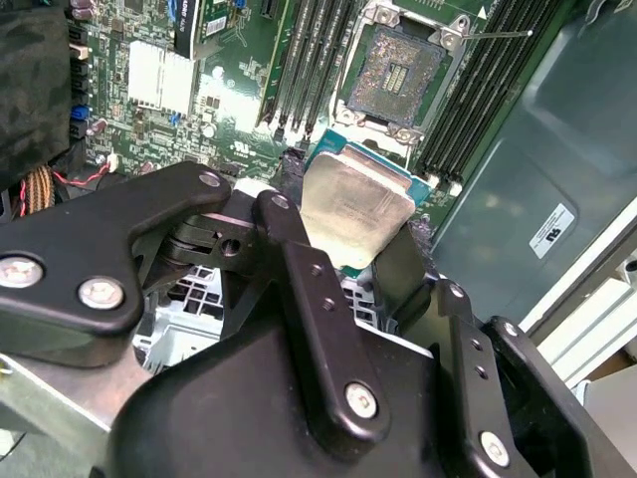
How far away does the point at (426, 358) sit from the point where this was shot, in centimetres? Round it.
9 centimetres
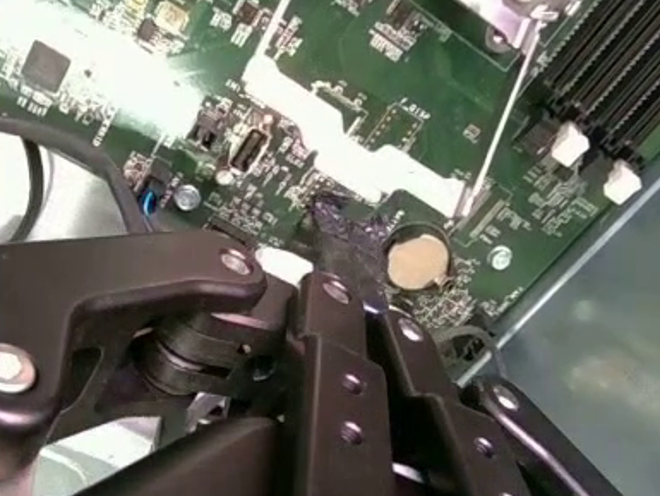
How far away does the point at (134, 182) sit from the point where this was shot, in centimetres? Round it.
20 centimetres
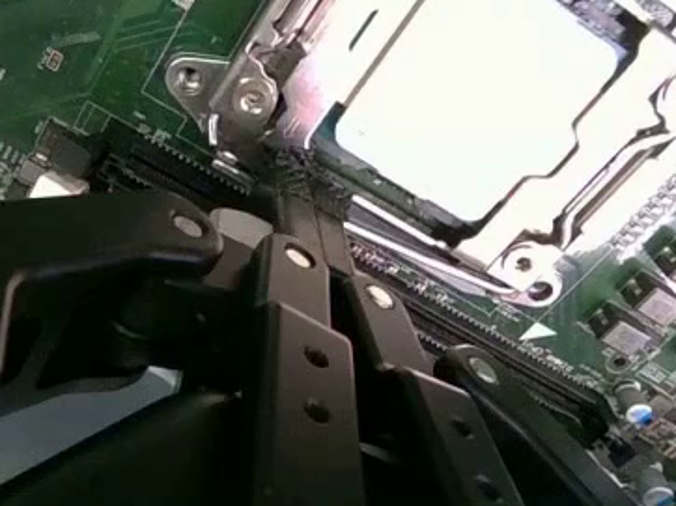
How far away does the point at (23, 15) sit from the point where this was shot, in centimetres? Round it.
14 centimetres
